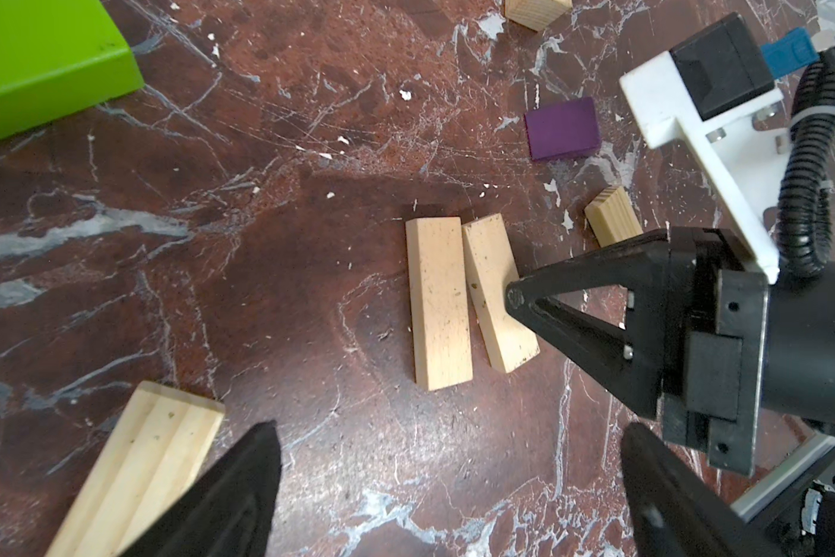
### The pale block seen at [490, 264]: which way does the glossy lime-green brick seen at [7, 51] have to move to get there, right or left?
right

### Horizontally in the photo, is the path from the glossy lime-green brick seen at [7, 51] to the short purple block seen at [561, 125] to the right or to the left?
right

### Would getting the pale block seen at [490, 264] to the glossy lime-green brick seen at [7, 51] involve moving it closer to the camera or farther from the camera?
closer

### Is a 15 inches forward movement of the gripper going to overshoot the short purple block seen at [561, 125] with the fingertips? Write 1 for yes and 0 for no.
1

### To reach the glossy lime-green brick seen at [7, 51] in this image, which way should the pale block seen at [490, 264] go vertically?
up

